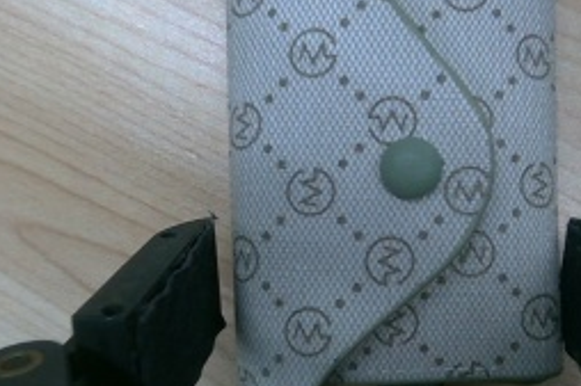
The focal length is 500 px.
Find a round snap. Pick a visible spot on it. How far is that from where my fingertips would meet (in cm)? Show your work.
Where the fingertips would meet: at (385, 254), depth ≈ 11.2 cm
Round snap: at (412, 167), depth ≈ 8.6 cm
Ahead = object depth − fingertip depth = 8.6 − 11.2 = -2.6 cm
Right of the fingertips ≈ 0.3 cm
Down from the fingertips ≈ -1.7 cm
Distance = √(ahead² + right² + down²) = √((-2.6)² + 0.3² + (-1.7)²) = 3.1 cm
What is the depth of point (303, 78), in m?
0.077
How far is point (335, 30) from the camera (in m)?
0.077
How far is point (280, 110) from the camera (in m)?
0.078
